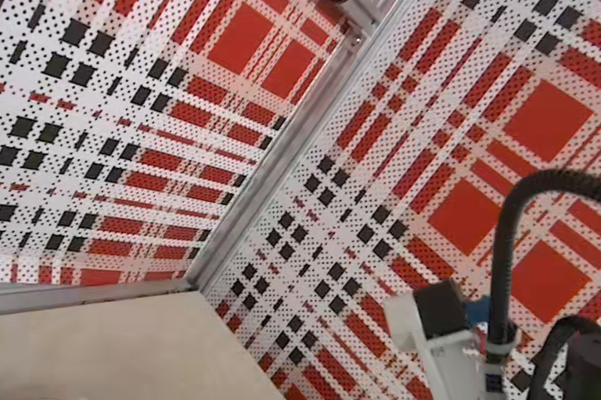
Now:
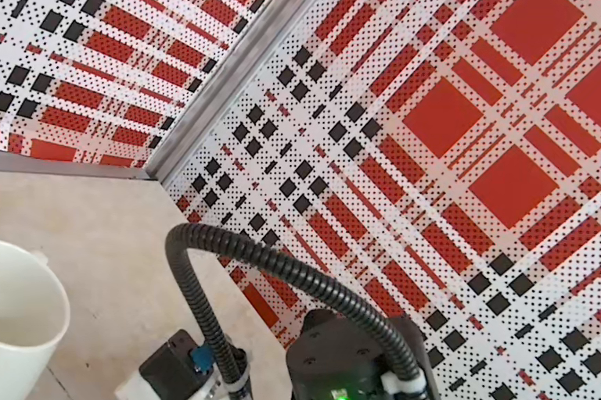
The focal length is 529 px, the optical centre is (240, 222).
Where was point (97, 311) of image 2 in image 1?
out of view
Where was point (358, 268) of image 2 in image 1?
[398, 367]
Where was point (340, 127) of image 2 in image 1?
[368, 230]
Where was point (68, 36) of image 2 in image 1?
[109, 179]
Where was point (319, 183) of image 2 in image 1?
[352, 284]
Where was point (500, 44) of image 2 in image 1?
[514, 145]
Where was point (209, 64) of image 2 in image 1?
[239, 179]
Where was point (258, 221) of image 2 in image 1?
[296, 323]
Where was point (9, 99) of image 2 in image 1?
[60, 239]
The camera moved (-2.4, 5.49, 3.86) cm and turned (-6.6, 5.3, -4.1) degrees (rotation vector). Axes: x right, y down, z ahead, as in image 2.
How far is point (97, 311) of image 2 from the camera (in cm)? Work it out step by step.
In image 1: out of view, so can't triangulate
Depth ~ 49.9 cm
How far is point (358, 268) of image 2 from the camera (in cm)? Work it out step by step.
In image 1: (398, 367)
Lens distortion: small, but non-square pixels can throw off triangulation
Depth ~ 71.9 cm
